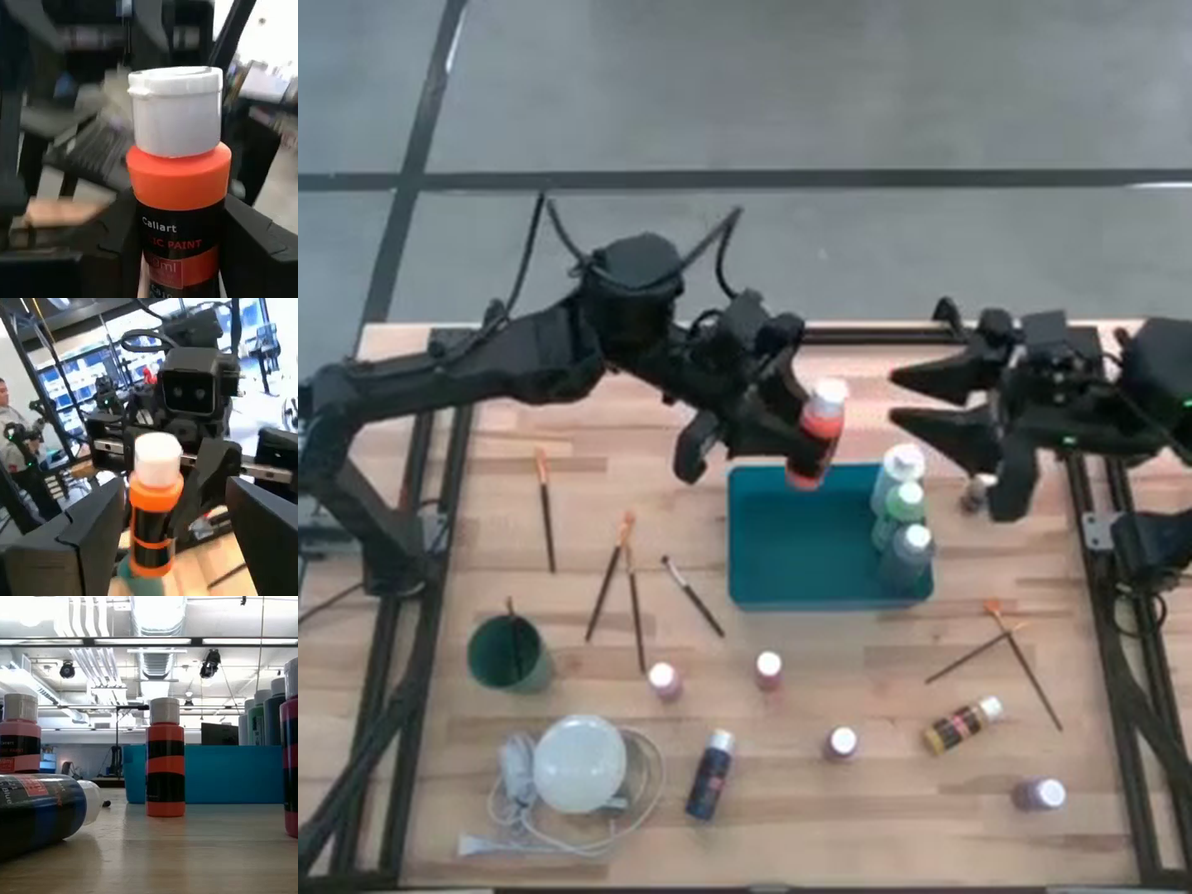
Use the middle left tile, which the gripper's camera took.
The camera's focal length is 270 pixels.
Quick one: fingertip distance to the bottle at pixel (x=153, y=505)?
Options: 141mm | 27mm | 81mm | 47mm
47mm
